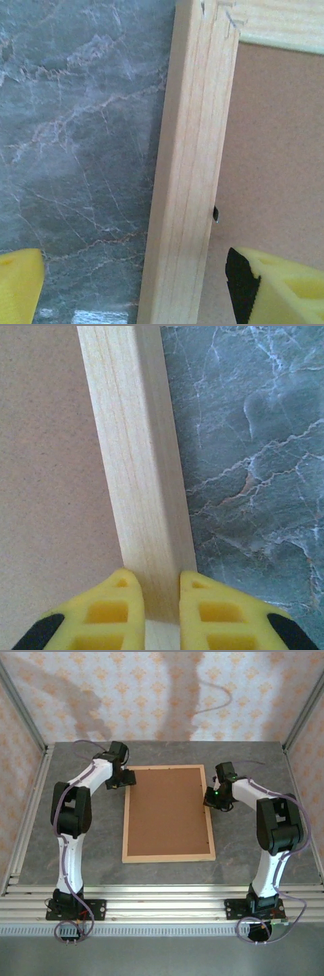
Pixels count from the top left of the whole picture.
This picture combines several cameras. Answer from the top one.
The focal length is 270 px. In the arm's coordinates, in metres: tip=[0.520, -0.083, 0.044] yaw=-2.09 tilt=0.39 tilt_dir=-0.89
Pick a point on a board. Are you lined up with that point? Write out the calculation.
Board: at (288, 155)
Going straight down, the gripper lands at: (124, 234)
Gap right in the image ≈ 0.077 m
Gap up in the image ≈ 0.033 m
Image right, in the arm's axes = (cos(yaw), sin(yaw)) = (cos(-2.09), sin(-2.09)) = (-0.496, -0.868)
Image up, in the arm's axes = (-sin(yaw), cos(yaw)) = (0.868, -0.496)
Move = gap right × image right + gap up × image up = 0.077 × (-0.496, -0.868) + 0.033 × (0.868, -0.496) = (-0.010, -0.083) m
New position = tip + move = (0.520, -0.083) + (-0.010, -0.083) = (0.510, -0.166) m
Length of the move = √((-0.010)² + (-0.083)²) = 0.084 m
Lined up (within 0.02 m)? 0.084 ≥ 0.02, so no
